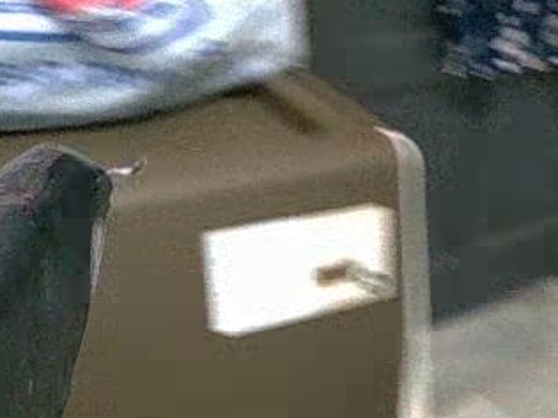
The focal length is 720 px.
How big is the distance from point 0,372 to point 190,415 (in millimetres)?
324

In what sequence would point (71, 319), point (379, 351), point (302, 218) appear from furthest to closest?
point (379, 351) → point (302, 218) → point (71, 319)

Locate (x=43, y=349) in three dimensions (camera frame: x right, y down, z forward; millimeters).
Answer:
(-25, 15, 78)

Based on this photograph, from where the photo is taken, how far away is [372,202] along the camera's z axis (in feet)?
1.250

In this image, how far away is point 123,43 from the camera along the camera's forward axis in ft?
1.320

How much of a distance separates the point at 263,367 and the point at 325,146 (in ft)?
0.398

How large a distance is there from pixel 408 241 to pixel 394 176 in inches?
1.66

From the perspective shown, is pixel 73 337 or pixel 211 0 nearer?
pixel 73 337

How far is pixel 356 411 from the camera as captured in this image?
16.64 inches

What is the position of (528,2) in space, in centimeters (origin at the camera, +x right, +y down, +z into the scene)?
(35.6, -29.3, 99.4)

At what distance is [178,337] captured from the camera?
36.0 centimetres

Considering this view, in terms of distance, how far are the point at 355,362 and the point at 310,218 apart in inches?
3.70

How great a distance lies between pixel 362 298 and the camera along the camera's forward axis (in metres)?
0.398

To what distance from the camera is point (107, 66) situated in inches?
16.27

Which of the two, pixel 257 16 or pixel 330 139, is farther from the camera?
pixel 257 16

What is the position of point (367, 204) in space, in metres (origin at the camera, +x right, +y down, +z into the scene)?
(0.047, -0.002, 0.380)

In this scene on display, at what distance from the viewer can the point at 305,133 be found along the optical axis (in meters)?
0.405

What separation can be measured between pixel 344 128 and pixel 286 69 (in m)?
0.104

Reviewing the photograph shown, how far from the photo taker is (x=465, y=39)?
0.985 m

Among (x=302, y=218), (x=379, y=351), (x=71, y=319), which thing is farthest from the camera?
(x=379, y=351)

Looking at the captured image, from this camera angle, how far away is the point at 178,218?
342 millimetres

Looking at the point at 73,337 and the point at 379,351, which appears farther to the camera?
the point at 379,351

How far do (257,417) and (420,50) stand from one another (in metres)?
0.722
